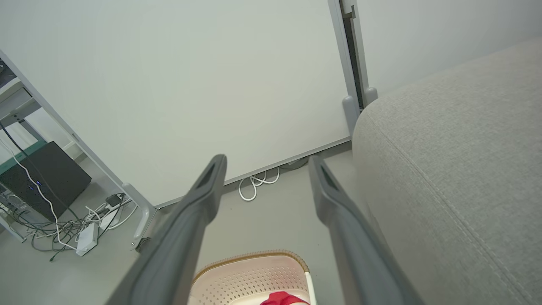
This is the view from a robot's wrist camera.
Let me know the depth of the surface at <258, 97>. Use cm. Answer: 70.1 cm
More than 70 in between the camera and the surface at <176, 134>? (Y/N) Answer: N
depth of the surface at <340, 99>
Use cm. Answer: 72.2 cm
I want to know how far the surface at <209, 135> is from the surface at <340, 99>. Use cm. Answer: 49.0 cm
